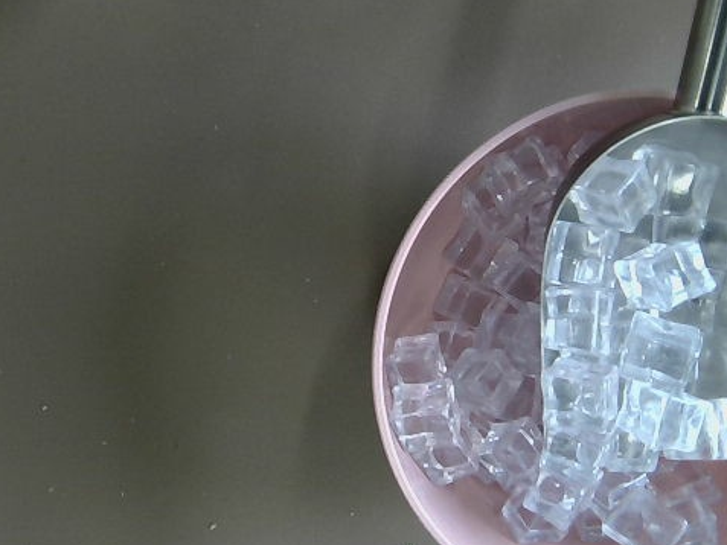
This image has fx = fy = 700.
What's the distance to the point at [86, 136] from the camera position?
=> 12.6 inches
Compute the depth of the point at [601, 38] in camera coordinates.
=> 14.0 inches
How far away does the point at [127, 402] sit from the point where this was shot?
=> 12.9 inches
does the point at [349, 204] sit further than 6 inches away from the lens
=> yep
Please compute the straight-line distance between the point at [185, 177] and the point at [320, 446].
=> 5.7 inches
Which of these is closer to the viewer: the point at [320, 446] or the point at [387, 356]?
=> the point at [387, 356]
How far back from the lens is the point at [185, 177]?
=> 12.9 inches
